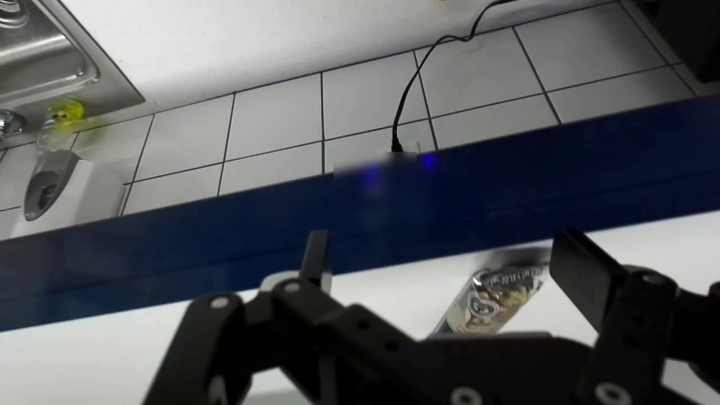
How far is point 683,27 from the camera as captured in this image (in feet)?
1.72

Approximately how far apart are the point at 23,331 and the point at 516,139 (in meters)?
0.32

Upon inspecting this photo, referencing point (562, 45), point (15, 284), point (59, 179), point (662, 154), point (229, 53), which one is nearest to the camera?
point (662, 154)

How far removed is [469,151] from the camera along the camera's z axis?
252 mm

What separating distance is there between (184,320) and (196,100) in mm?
929

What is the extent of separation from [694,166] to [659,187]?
0.02 metres

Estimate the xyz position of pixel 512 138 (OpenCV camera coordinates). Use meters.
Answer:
(0.091, -0.036, 0.250)

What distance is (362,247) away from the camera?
230mm

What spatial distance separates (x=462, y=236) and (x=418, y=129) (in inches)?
21.16

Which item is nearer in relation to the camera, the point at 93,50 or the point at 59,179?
the point at 59,179

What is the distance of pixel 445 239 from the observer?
0.22 meters

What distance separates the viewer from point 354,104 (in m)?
0.81

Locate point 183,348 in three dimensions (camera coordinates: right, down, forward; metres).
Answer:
(-0.039, 0.033, 0.089)

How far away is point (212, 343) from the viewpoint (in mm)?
90

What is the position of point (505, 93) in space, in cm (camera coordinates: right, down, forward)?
(25.7, -18.9, 74.2)

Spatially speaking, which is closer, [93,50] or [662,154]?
[662,154]

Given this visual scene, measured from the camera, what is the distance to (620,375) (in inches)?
2.88

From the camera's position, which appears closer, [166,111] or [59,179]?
[59,179]

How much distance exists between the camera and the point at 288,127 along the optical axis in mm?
814

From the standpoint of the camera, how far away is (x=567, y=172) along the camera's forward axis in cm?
22.7

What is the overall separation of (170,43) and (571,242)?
87.1cm

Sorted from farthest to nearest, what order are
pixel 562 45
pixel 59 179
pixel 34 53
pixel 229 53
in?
pixel 34 53
pixel 229 53
pixel 562 45
pixel 59 179

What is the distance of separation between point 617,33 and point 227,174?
2.546 feet
